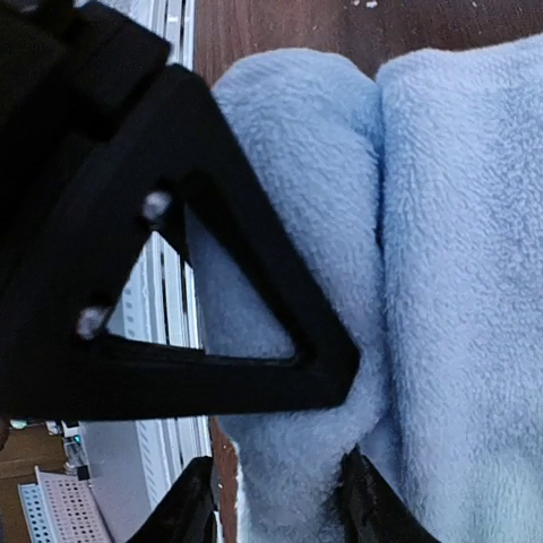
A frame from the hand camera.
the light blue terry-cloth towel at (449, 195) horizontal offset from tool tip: 3.7 centimeters to the right
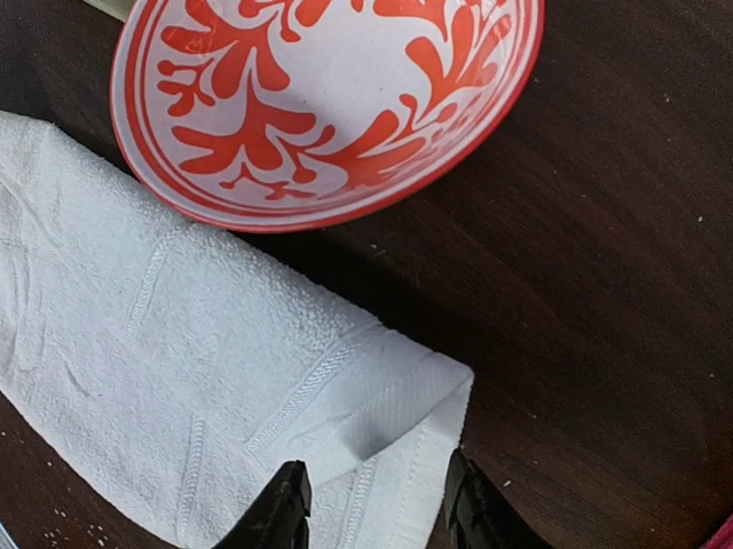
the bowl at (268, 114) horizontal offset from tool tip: 3.6 centimeters to the left
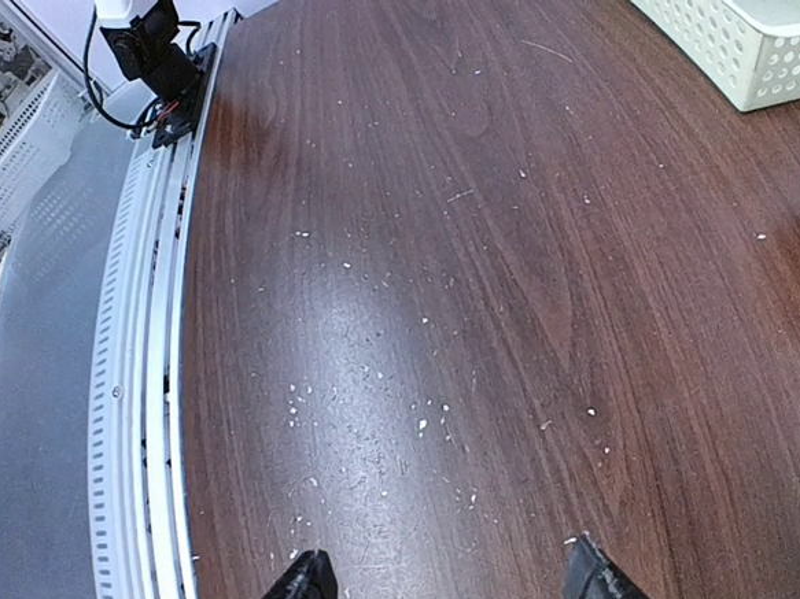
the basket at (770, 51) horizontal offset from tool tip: 20.0 centimeters to the right
